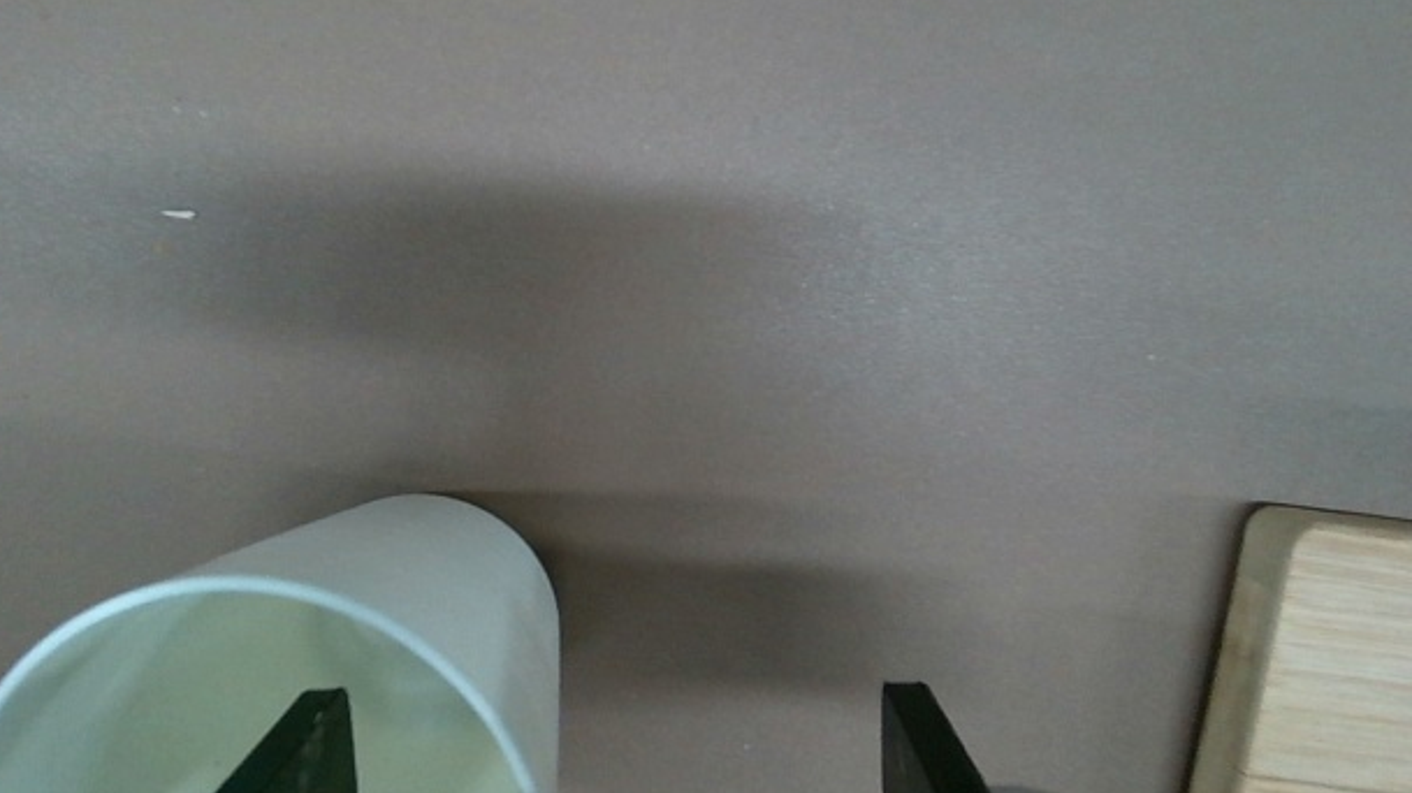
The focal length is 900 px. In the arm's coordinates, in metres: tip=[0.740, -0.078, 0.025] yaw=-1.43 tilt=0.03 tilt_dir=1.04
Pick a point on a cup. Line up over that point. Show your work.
Cup: at (453, 590)
Going straight down, the gripper lands at: (626, 643)
Gap right in the picture ≈ -0.021 m
Gap up in the picture ≈ 0.032 m
Picture right, in the arm's axes = (cos(yaw), sin(yaw)) = (cos(-1.43), sin(-1.43)) = (0.140, -0.990)
Picture up, in the arm's axes = (-sin(yaw), cos(yaw)) = (0.990, 0.140)
Move = gap right · picture right + gap up · picture up = -0.021 · (0.140, -0.990) + 0.032 · (0.990, 0.140) = (0.029, 0.025) m
Target = tip + move = (0.740, -0.078) + (0.029, 0.025) = (0.769, -0.053) m
Length of the move = √(0.029² + 0.025²) = 0.038 m
Lined up to begin with (within 0.02 m)? 0.038 ≥ 0.02, so no
